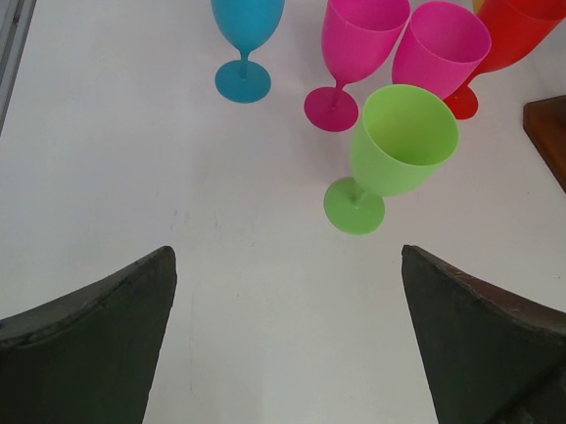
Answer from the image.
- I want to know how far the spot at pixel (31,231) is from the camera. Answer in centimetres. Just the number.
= 40.6
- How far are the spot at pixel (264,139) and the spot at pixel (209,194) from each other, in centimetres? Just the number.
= 10.3
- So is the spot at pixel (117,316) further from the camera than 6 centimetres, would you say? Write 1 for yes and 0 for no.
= 1
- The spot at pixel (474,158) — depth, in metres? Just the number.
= 0.508
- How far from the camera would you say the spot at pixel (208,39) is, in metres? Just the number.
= 0.541
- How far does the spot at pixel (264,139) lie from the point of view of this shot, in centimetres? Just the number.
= 48.4
